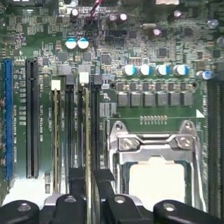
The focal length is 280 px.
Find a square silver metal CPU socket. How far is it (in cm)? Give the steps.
Pixel: (156, 162)
Edges: (109, 166), (200, 165)
Apparent size = sqrt((200 - 109)^2 + (166 - 165)^2) = 91 px
Actual size ≈ 7.2 cm
Depth = focal length * actual size / apparent size = 280 * 7.2 / 91 = 22.2 cm
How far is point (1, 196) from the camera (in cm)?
19.3
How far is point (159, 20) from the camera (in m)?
0.224
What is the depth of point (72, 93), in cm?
21.7
